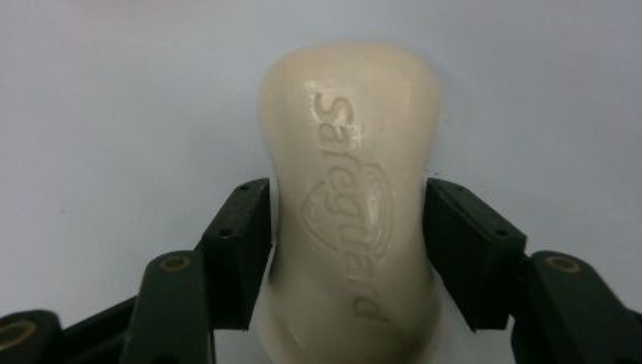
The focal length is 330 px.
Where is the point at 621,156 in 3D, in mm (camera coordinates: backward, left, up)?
(-106, -98, 8)

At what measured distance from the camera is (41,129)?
111 millimetres

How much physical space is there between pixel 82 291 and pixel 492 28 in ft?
0.54

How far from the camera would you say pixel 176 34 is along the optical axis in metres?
0.11

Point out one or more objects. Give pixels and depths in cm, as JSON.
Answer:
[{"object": "pale white tabletop", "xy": [114, 114], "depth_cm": 11.1}]

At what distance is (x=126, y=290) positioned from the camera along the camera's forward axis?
0.358 ft

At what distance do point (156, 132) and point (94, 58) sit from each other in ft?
0.11

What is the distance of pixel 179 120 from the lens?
111 millimetres

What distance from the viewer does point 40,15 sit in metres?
0.11

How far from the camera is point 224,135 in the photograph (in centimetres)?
11.0

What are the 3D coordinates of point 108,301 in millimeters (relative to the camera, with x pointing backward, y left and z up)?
(-109, 71, -40)

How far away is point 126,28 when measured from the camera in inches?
4.43

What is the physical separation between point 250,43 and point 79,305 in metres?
0.10

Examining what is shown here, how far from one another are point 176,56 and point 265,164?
0.05 m

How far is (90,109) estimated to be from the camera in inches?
4.39
